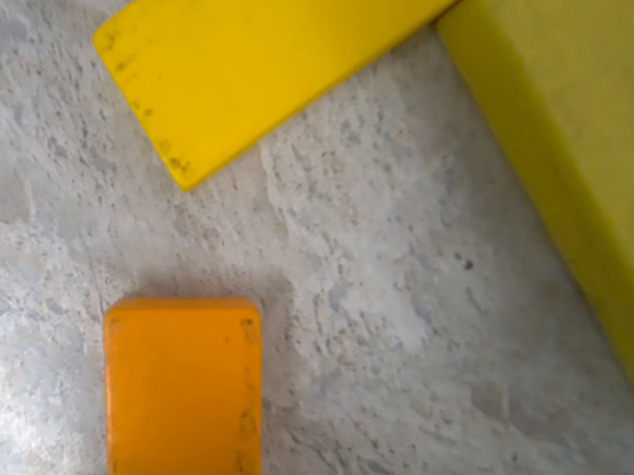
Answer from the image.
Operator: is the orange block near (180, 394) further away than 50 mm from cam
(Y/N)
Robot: Y
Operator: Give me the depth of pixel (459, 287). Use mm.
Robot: It's 108 mm away.
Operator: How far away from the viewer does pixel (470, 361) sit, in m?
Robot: The camera is 0.110 m from pixel (470, 361).
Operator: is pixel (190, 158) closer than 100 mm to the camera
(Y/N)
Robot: Y
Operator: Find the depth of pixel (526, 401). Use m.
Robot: About 0.114 m.
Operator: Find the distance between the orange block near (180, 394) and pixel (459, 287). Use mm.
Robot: Looks like 61 mm.
